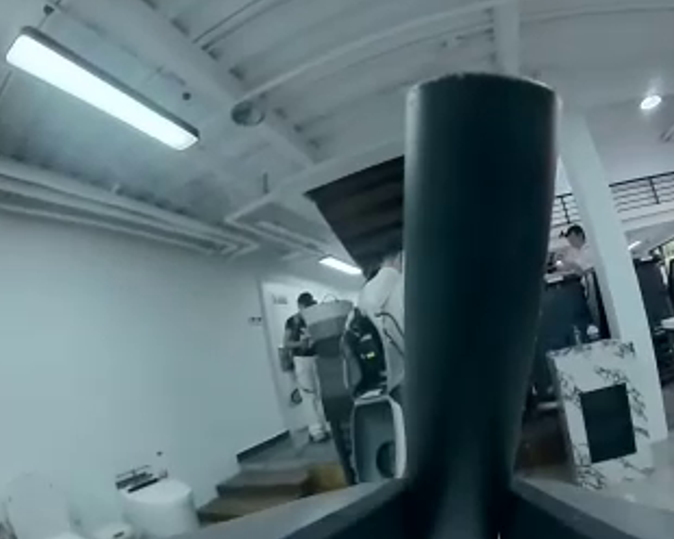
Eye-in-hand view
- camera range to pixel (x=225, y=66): 244 cm
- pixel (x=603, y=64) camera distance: 229 cm
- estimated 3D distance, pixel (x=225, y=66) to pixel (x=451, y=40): 172 cm
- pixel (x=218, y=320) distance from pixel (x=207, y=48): 307 cm
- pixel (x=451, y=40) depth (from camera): 231 cm
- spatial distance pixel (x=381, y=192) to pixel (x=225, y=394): 310 cm
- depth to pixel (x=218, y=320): 437 cm
